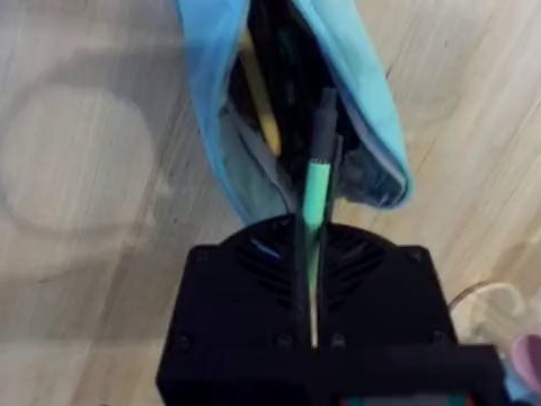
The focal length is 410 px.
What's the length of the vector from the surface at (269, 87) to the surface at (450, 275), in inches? Roughly 10.4 inches.
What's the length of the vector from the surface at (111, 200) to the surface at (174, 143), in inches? Roughly 2.4 inches.
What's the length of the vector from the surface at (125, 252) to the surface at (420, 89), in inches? Roughly 10.1 inches.
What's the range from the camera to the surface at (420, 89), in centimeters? 31.1 centimeters, roughly.
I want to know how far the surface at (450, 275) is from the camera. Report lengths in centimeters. Approximately 39.2 centimeters.
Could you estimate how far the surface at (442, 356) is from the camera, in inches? About 3.9 inches.
